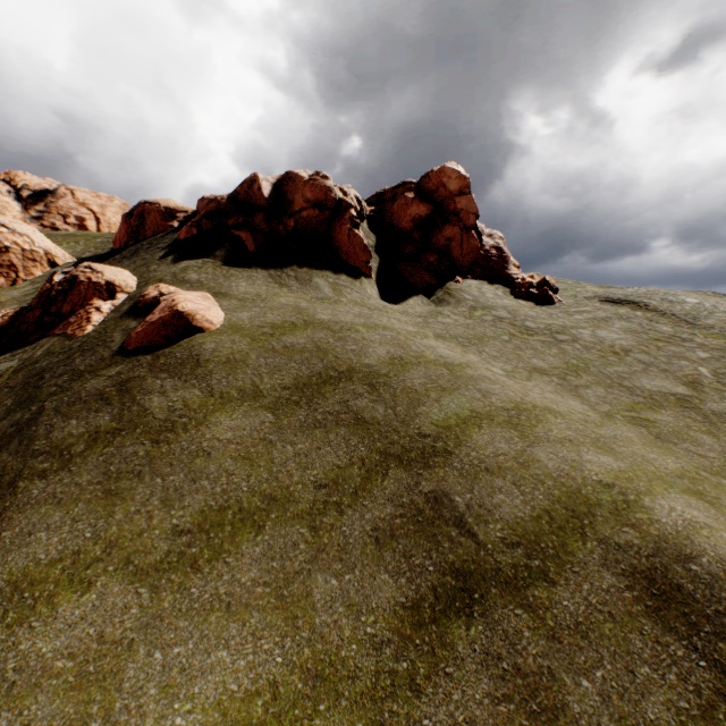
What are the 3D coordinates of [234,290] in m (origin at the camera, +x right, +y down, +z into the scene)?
(-5.70, -3.19, 16.08)

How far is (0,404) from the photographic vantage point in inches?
443

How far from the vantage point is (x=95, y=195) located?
55.4 metres

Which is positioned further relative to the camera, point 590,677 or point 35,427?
point 35,427

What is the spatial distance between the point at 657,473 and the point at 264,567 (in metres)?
10.1

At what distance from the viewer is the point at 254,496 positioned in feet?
27.1

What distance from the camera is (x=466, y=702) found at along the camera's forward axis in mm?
5539

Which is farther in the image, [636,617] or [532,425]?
[532,425]

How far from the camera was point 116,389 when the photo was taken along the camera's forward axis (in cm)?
1042

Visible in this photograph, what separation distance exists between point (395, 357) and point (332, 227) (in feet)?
37.6

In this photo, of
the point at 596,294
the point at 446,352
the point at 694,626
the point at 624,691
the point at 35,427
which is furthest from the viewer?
the point at 596,294

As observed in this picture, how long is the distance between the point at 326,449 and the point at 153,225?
25577mm

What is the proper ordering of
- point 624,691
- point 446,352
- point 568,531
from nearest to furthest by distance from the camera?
point 624,691, point 568,531, point 446,352

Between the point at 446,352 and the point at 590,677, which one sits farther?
the point at 446,352

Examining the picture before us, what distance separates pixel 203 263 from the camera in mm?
18078

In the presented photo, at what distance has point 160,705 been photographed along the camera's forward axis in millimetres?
5281

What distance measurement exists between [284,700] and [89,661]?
3.10m

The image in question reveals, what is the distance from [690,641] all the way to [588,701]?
209 cm

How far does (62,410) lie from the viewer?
395 inches

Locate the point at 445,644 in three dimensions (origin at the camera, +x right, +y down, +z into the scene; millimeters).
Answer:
(1389, 4759, 6129)

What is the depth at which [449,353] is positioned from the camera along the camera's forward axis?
45.6 ft

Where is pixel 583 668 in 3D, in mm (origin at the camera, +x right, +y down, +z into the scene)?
(3516, 4872, 5785)

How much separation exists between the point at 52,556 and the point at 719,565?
12.4m
